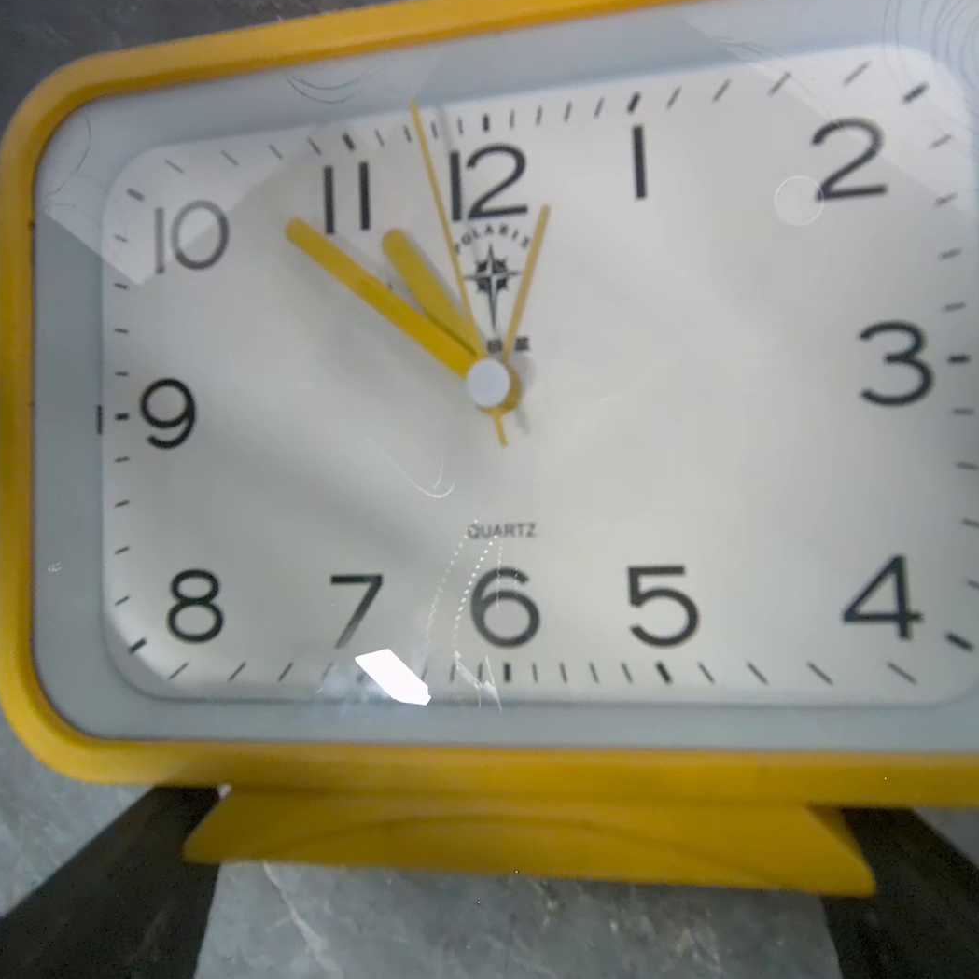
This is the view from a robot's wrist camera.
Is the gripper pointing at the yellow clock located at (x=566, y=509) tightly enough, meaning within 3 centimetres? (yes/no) no
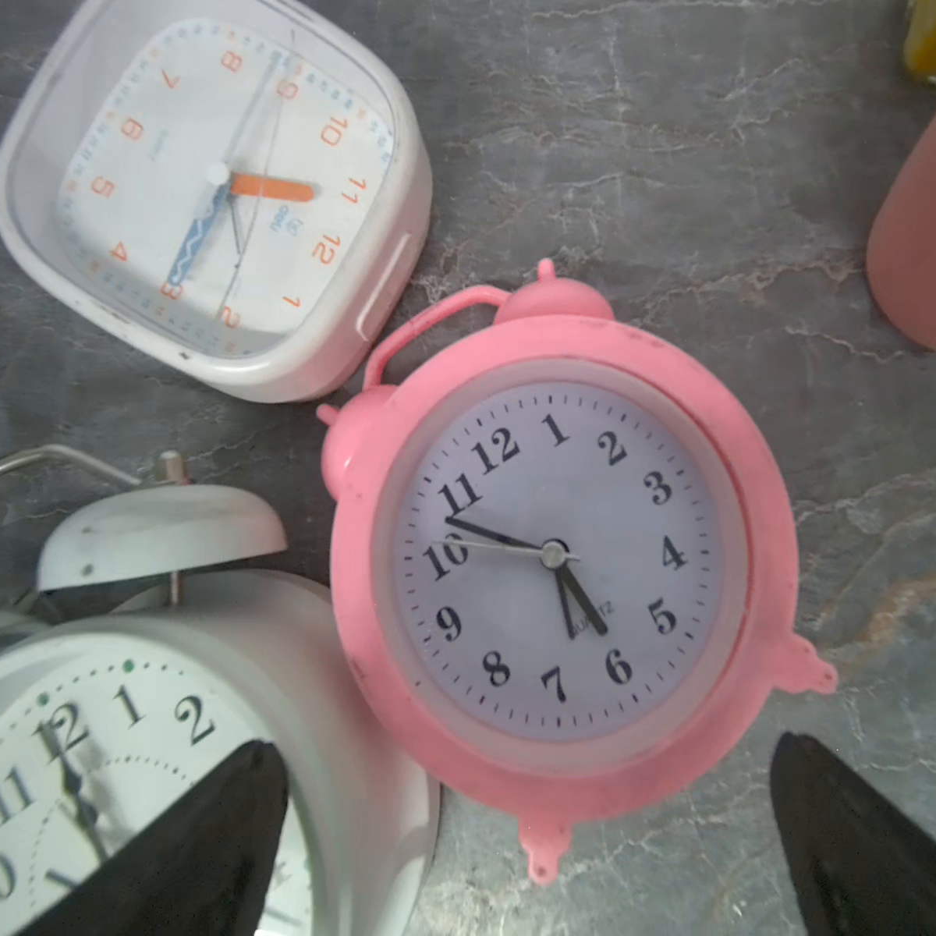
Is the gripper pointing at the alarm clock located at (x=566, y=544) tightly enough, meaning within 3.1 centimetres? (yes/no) yes
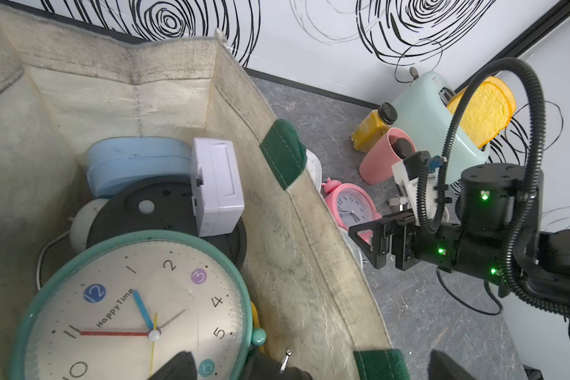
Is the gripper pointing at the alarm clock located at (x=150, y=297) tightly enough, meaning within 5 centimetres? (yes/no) no
